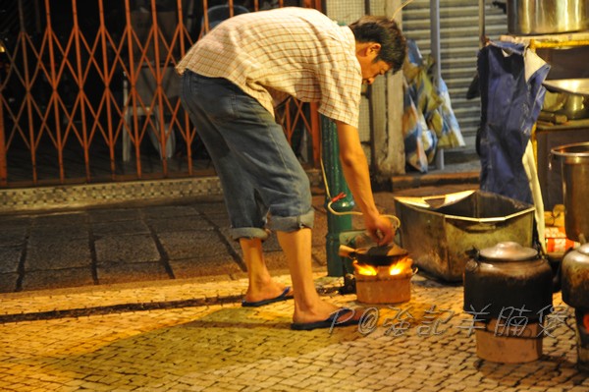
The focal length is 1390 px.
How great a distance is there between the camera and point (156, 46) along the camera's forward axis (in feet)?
42.2

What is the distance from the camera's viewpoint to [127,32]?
13.1 m

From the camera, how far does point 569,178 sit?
27.4 ft

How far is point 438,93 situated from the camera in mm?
14515

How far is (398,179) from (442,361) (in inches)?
276

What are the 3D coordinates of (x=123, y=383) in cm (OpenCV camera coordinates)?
(-81, 88, 652)

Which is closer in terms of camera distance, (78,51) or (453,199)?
(453,199)

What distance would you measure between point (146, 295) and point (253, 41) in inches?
85.6

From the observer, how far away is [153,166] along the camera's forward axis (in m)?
15.0

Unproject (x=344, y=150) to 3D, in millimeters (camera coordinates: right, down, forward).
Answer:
(252, -230, 7054)

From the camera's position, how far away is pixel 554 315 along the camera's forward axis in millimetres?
7483

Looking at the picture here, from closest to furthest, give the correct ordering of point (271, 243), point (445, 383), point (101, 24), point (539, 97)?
point (445, 383)
point (539, 97)
point (271, 243)
point (101, 24)

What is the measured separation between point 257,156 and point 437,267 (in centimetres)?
188

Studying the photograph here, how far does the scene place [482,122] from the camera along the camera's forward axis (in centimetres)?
951

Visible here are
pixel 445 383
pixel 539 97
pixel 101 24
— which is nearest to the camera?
pixel 445 383

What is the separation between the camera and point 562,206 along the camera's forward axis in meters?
9.89

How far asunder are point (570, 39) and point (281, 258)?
2.54m

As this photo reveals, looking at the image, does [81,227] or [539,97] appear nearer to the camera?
[539,97]

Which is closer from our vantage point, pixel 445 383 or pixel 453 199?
pixel 445 383

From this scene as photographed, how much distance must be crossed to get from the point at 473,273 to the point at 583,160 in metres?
1.88

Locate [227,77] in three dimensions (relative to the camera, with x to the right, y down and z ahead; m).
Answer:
(-0.34, -0.60, 7.02)

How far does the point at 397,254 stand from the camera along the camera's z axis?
25.5ft

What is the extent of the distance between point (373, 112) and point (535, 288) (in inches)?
284
